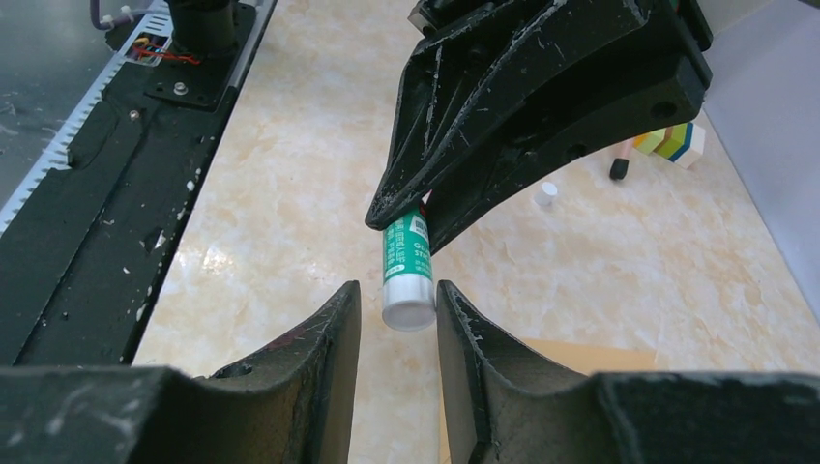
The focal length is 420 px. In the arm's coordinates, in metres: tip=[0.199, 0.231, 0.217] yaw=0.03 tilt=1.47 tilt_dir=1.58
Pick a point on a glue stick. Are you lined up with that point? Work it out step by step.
Glue stick: pixel (408, 297)
Where the gripper would land, going straight down: (399, 292)
Offset right in the picture ≈ 0.002 m
Offset up in the picture ≈ -0.004 m
Picture right, in the arm's axes = (cos(yaw), sin(yaw)) = (cos(0.03), sin(0.03)) = (1.000, 0.030)
Picture up, in the arm's axes = (-sin(yaw), cos(yaw)) = (-0.030, 1.000)
Move = offset right × picture right + offset up × picture up = 0.002 × (1.000, 0.030) + (-0.004) × (-0.030, 1.000) = (0.002, -0.004) m
Goal = tip + move = (0.199, 0.231) + (0.002, -0.004) = (0.201, 0.227) m
Length of the move = √(0.002² + (-0.004)²) = 0.004 m
Lined up (within 0.02 m)? 0.004 < 0.02, so yes
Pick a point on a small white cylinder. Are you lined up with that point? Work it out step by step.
Small white cylinder: pixel (547, 190)
Where the gripper would land, going straight down: (399, 292)
Offset right in the picture ≈ 0.214 m
Offset up in the picture ≈ 0.241 m
Picture right, in the arm's axes = (cos(yaw), sin(yaw)) = (cos(0.03), sin(0.03)) = (1.000, 0.030)
Picture up, in the arm's axes = (-sin(yaw), cos(yaw)) = (-0.030, 1.000)
Move = offset right × picture right + offset up × picture up = 0.214 × (1.000, 0.030) + 0.241 × (-0.030, 1.000) = (0.207, 0.247) m
Goal = tip + move = (0.199, 0.231) + (0.207, 0.247) = (0.406, 0.478) m
Length of the move = √(0.207² + 0.247²) = 0.322 m
Lined up (within 0.02 m)? 0.322 ≥ 0.02, so no
